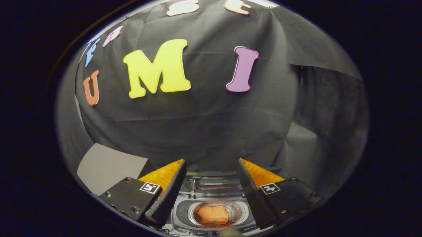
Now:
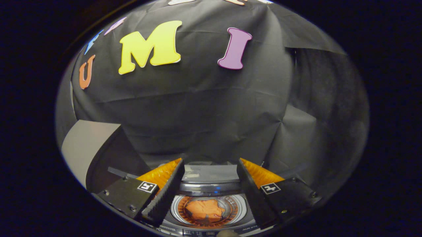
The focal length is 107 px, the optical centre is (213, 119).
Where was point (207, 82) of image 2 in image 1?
[216, 106]
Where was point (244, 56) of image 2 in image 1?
[251, 77]
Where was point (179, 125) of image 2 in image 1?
[192, 143]
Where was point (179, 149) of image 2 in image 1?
[190, 161]
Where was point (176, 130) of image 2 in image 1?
[189, 147]
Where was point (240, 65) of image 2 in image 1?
[248, 88]
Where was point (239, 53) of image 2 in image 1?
[246, 75]
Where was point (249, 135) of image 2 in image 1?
[255, 150]
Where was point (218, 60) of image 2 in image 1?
[226, 85]
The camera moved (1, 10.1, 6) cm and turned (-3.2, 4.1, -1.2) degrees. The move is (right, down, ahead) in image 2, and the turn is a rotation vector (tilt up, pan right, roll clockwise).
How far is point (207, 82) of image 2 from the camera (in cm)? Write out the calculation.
In image 1: (216, 106)
Lens distortion: too large to triangulate
Depth ≈ 51.0 cm
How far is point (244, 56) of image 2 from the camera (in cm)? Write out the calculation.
In image 1: (251, 77)
Lens distortion: too large to triangulate
Depth ≈ 44.9 cm
